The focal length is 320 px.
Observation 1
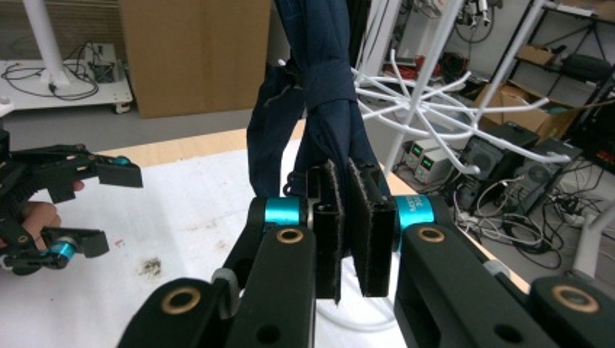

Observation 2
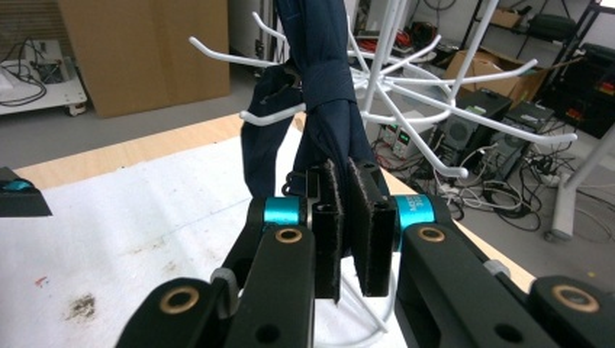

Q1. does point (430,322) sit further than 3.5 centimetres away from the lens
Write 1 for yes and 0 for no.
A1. 1

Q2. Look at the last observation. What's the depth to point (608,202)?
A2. Looks like 158 centimetres.

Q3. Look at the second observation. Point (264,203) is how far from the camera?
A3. 9 centimetres or so.

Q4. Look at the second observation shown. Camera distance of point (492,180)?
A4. I'd say 154 centimetres.

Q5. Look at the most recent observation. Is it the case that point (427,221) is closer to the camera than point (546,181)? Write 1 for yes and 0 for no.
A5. 1

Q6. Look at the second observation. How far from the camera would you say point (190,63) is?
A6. Estimated at 174 centimetres.

